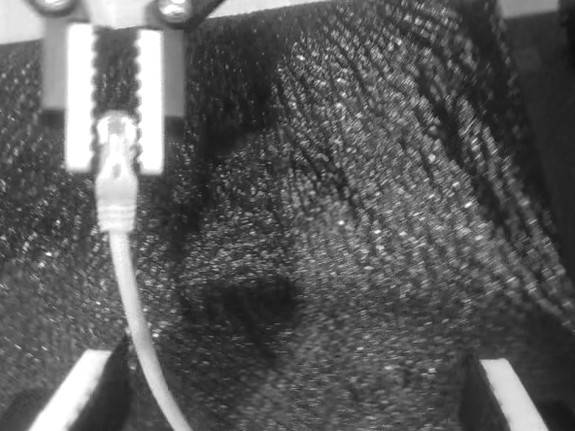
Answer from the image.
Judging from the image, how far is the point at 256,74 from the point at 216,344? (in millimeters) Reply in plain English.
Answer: ~210mm
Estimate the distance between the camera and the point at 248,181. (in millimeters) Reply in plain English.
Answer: Close to 451mm.
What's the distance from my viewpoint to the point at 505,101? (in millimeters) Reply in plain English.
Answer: Roughly 462mm from the viewpoint.
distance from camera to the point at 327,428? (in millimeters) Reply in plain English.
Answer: 406mm, roughly.
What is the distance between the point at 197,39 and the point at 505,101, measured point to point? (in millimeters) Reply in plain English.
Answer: Close to 247mm.
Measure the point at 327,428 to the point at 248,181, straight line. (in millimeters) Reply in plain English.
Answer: Looks like 186mm.
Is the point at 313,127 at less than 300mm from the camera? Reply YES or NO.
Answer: NO
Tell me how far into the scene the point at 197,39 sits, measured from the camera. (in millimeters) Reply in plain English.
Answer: The point at 197,39 sits about 476mm away.
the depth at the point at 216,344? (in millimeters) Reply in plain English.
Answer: The camera is 420mm from the point at 216,344.
